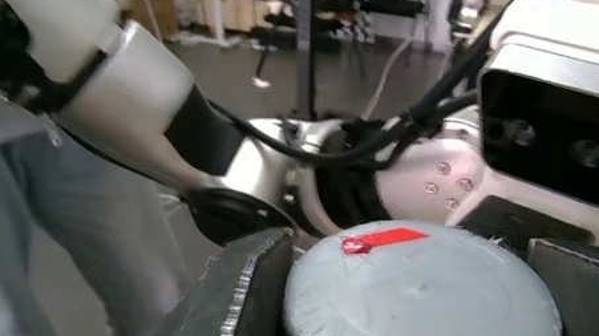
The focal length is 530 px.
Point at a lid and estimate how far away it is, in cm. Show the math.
Position in the image: (421, 330)
Endpoints: (287, 332), (559, 332)
Size in pixels = 559 - 287 = 272 px
True size: about 4.1 cm
Depth = focal length * true size / size in pixels = 530 * 4.1 / 272 = 8.0 cm
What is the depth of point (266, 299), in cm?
7.6
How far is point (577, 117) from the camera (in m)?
0.119
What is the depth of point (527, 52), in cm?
12.2
